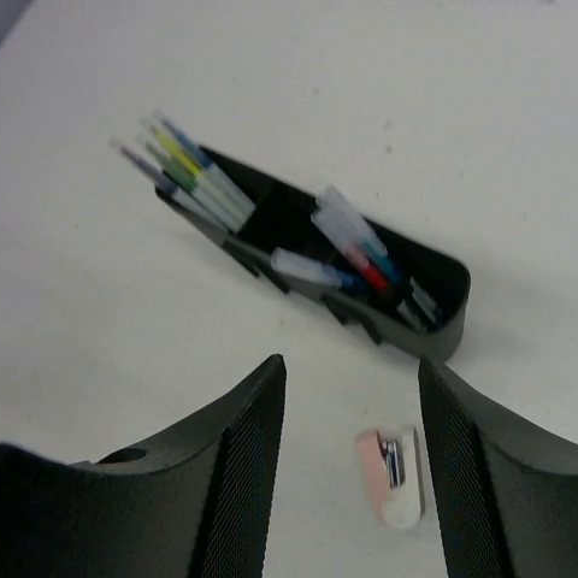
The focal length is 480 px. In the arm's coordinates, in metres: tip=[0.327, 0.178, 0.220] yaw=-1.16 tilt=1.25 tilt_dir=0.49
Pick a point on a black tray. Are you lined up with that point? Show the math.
Black tray: pixel (279, 222)
Going straight down, the gripper lands at: (423, 423)
Error right in the image ≈ -0.087 m
Error up in the image ≈ 0.133 m
Image right, in the arm's axes = (cos(yaw), sin(yaw)) = (cos(-1.16), sin(-1.16)) = (0.399, -0.917)
Image up, in the arm's axes = (-sin(yaw), cos(yaw)) = (0.917, 0.399)
Move = error right * image right + error up * image up = -0.087 * (0.399, -0.917) + 0.133 * (0.917, 0.399) = (0.087, 0.133) m
Target = tip + move = (0.327, 0.178) + (0.087, 0.133) = (0.414, 0.311) m
Length of the move = sqrt(0.087^2 + 0.133^2) = 0.159 m
Lined up (within 0.02 m)? 0.159 >= 0.02, so no
